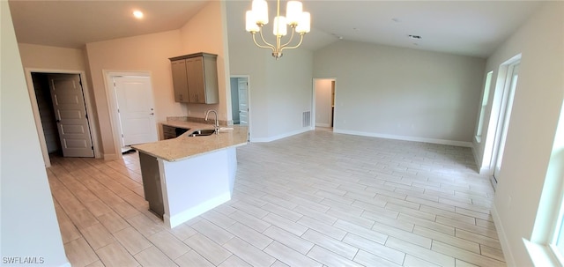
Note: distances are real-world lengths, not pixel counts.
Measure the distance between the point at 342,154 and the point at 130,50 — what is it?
17.0ft

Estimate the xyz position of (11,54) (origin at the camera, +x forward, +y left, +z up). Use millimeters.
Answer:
(1628, 1881, 551)

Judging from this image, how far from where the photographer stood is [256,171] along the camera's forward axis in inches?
179

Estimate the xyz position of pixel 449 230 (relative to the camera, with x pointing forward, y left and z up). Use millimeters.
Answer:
(2621, -1876, -1083)

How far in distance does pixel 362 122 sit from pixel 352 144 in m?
1.62

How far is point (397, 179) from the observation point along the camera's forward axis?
4094mm

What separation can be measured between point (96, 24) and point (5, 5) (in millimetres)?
2906

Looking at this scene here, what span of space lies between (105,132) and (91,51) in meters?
1.71

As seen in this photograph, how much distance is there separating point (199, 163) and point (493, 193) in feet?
14.0

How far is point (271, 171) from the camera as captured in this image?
4.54m

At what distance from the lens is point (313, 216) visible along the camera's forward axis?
295cm

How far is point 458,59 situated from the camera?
6062 millimetres

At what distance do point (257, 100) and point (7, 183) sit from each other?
5.50 meters

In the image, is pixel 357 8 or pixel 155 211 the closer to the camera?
pixel 155 211

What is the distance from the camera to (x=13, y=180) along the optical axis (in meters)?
1.71

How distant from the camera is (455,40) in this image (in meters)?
4.29

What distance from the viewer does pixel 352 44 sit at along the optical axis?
24.6 feet

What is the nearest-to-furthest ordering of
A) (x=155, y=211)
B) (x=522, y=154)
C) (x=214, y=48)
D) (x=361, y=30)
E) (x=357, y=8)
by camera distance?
(x=522, y=154)
(x=155, y=211)
(x=357, y=8)
(x=214, y=48)
(x=361, y=30)

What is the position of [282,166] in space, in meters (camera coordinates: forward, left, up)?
(4.85, -0.01, -0.67)

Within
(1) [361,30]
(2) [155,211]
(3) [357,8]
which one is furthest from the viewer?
(1) [361,30]

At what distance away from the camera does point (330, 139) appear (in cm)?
731

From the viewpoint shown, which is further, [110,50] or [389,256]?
[110,50]

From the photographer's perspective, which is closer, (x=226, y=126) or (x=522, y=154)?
(x=522, y=154)
